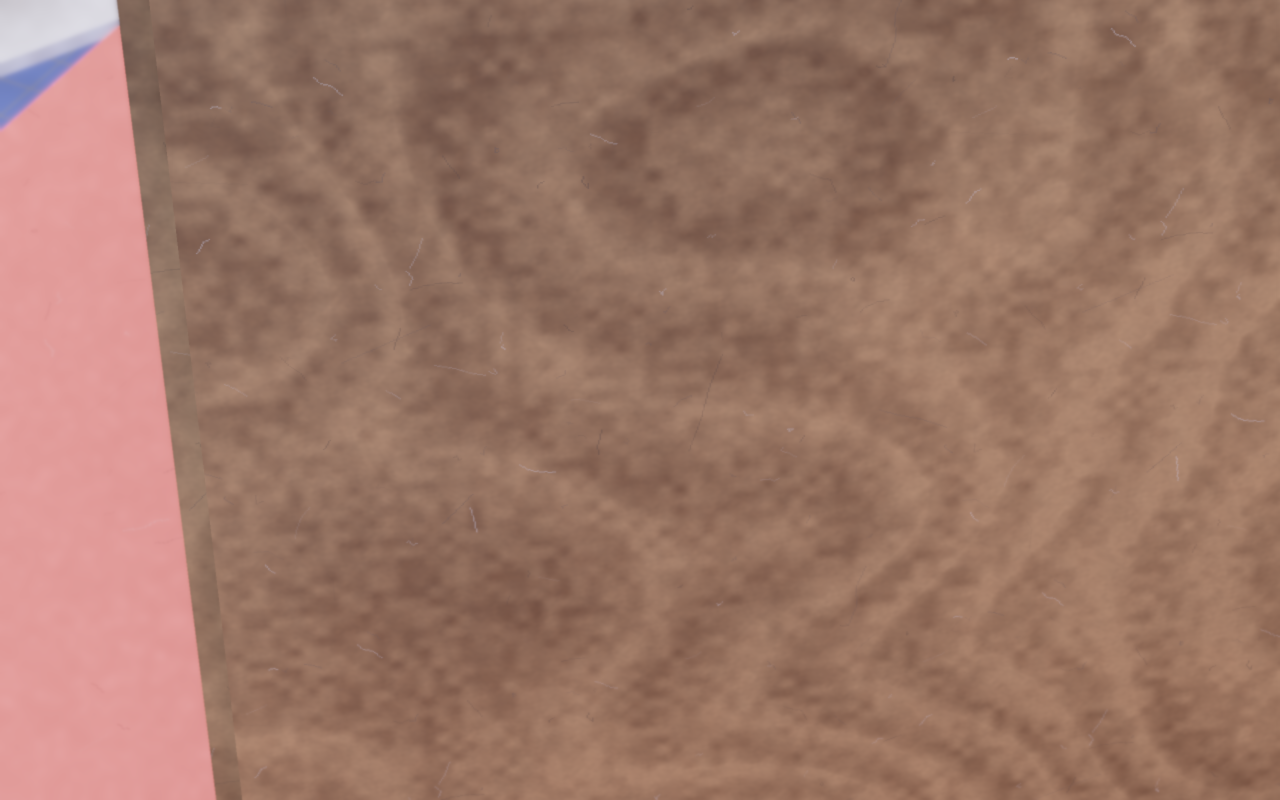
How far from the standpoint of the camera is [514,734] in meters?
0.379

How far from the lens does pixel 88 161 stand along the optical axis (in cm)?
61.1

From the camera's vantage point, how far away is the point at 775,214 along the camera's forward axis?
33.2 centimetres

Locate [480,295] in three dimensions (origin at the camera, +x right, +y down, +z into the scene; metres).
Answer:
(-0.017, -0.011, 0.334)

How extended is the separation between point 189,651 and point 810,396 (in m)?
0.193

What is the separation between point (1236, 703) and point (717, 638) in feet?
0.217

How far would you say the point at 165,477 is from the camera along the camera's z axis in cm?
54.5

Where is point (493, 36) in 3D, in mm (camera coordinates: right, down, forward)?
(-14, -35, 313)

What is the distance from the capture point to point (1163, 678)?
0.385 metres

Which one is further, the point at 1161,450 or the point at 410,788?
the point at 410,788

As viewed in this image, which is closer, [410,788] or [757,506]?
[757,506]

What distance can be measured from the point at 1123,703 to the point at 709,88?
10.8 centimetres

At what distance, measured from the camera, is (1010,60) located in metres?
0.322

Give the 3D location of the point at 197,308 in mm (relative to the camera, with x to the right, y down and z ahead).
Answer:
(-45, -9, 331)

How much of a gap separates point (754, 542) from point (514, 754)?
0.042 metres

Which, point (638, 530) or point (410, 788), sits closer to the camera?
point (638, 530)

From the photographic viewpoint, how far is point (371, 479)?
0.350 metres

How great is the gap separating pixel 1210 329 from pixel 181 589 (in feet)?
0.742

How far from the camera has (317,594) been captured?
360 millimetres

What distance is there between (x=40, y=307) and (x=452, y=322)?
0.845 ft

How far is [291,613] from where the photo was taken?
1.187ft
